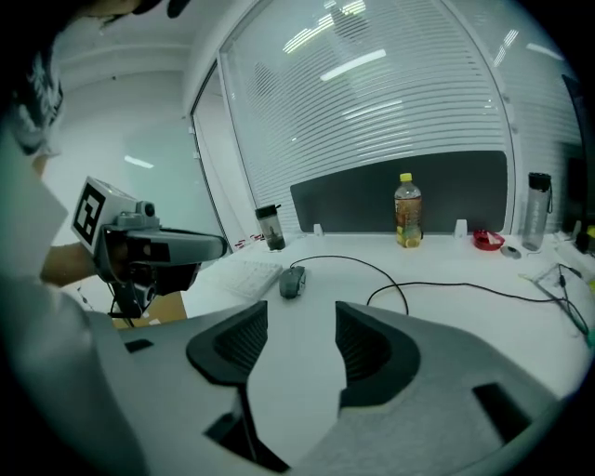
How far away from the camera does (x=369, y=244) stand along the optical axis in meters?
0.443

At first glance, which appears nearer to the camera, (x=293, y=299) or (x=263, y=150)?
(x=293, y=299)

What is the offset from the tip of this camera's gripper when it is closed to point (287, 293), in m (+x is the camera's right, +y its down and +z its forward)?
(-0.019, 0.079, 0.191)

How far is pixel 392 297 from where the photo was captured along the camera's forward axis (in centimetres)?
22.7

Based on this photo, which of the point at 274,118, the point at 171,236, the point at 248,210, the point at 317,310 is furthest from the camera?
the point at 248,210

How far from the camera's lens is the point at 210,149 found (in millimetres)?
1432

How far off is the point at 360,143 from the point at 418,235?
1.190ft

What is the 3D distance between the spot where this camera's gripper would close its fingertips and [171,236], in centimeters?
12.3

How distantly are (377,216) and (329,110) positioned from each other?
449mm

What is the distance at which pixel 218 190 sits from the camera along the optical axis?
163.8cm

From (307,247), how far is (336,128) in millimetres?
480

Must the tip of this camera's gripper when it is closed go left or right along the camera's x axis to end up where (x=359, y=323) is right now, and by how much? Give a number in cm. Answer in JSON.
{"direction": "right", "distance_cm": 4.2}

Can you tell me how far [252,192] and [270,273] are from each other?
688mm

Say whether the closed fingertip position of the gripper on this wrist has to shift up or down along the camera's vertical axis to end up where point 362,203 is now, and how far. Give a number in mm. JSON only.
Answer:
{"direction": "up", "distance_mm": 165}

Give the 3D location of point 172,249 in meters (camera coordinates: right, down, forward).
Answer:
(-0.117, 0.014, 0.103)

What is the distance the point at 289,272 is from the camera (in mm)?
339

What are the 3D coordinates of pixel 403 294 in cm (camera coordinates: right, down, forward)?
(20.2, 11.6, 22.2)

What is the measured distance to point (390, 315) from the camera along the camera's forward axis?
0.066 metres

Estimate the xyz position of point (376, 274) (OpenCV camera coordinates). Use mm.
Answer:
(184, 96, 300)

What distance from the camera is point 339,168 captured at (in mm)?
509

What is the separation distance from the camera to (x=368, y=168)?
40.7 cm

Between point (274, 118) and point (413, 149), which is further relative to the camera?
point (274, 118)

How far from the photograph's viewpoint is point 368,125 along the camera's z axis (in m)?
0.379

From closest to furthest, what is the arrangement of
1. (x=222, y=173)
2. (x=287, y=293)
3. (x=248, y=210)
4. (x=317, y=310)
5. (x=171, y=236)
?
1. (x=171, y=236)
2. (x=317, y=310)
3. (x=287, y=293)
4. (x=222, y=173)
5. (x=248, y=210)

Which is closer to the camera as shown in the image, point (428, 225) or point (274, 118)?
point (428, 225)

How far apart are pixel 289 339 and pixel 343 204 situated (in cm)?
46.7

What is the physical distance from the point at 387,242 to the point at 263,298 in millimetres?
413
